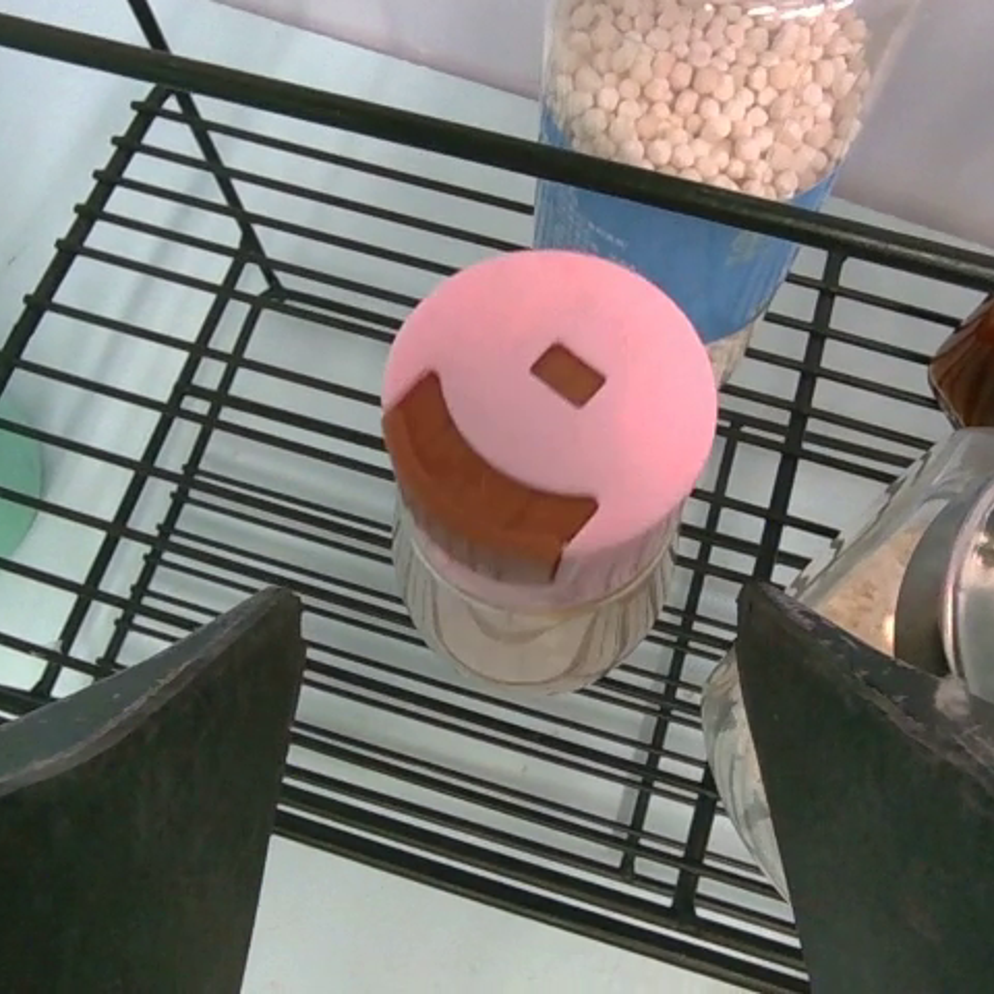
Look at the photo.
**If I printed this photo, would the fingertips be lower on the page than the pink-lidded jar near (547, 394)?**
yes

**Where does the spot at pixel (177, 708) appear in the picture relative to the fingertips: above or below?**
below

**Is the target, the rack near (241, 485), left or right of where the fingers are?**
left

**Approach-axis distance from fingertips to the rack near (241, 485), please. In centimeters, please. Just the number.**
15.9

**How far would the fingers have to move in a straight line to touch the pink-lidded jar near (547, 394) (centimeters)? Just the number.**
4.2

